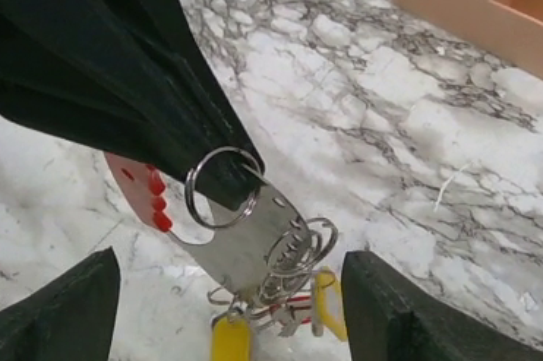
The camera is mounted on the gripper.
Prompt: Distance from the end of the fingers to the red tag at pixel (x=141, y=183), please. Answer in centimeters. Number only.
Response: 9.3

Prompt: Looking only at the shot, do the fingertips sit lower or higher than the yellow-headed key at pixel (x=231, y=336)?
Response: higher

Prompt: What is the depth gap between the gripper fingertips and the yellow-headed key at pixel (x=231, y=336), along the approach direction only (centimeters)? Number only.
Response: 5.5

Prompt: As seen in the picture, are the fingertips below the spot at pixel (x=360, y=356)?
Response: no

